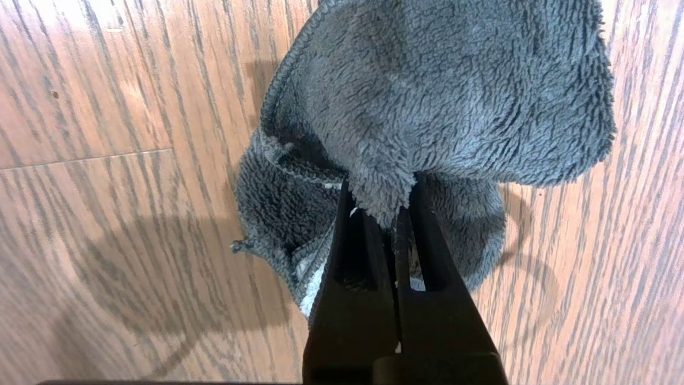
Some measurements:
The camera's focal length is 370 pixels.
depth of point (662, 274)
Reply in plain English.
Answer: Along the camera's viewing axis, point (662, 274) is 18.6 centimeters out.
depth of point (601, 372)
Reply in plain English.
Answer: Along the camera's viewing axis, point (601, 372) is 21.4 centimeters out.
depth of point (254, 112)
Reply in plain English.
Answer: Along the camera's viewing axis, point (254, 112) is 13.7 centimeters out.
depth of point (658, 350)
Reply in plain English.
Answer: Along the camera's viewing axis, point (658, 350) is 21.0 centimeters out.
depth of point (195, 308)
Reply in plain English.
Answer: Along the camera's viewing axis, point (195, 308) is 17.7 centimeters out.
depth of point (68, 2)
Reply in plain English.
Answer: Along the camera's viewing axis, point (68, 2) is 12.0 centimeters out.
